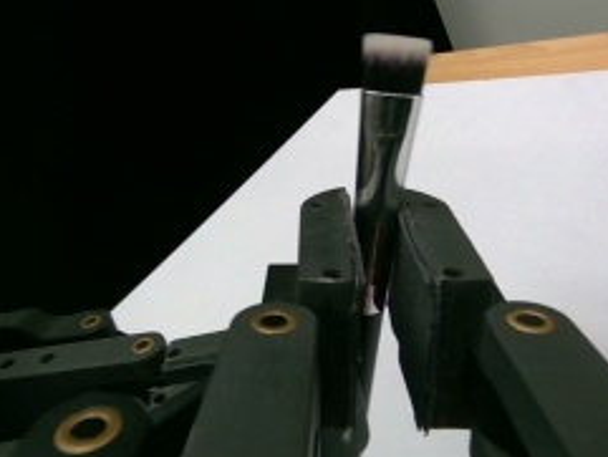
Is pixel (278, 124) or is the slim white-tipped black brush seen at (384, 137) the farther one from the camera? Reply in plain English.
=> That would be pixel (278, 124).
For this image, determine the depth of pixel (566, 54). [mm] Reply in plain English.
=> Depth: 480 millimetres.
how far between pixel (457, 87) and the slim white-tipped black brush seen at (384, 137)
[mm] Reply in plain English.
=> About 444 millimetres.
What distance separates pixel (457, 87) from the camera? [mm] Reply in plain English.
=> Its depth is about 499 millimetres.
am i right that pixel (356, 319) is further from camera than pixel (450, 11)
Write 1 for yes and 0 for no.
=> 0
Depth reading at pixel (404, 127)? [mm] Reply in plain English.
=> Roughly 90 millimetres.
